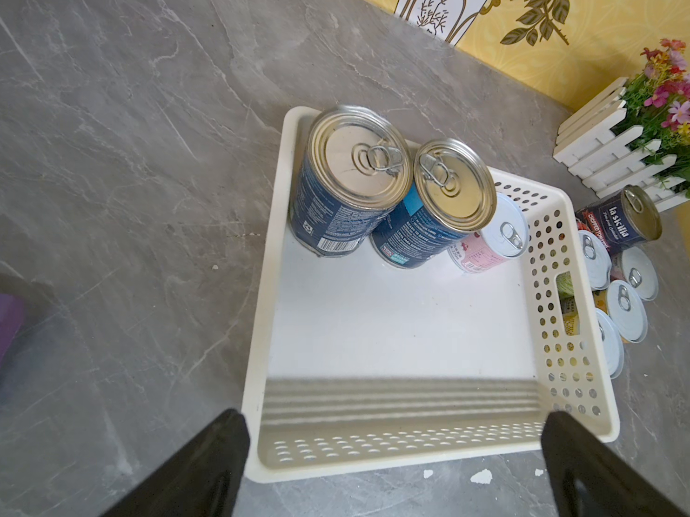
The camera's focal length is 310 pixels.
the shallow white perforated plastic basket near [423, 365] L/R of the jaws: Right
the blue can near [448, 206] from gripper fingertips: 195 millimetres
forward gripper travel left to the shallow white perforated plastic basket: 179 millimetres
